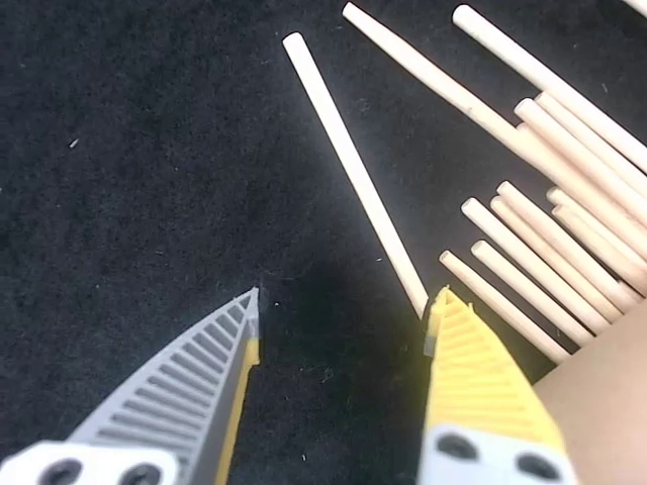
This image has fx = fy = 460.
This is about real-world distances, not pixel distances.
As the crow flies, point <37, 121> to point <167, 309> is 0.069 meters.
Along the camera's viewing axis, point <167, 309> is 0.145 meters out.
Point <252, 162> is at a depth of 0.143 meters.
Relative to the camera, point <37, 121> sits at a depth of 0.138 meters.
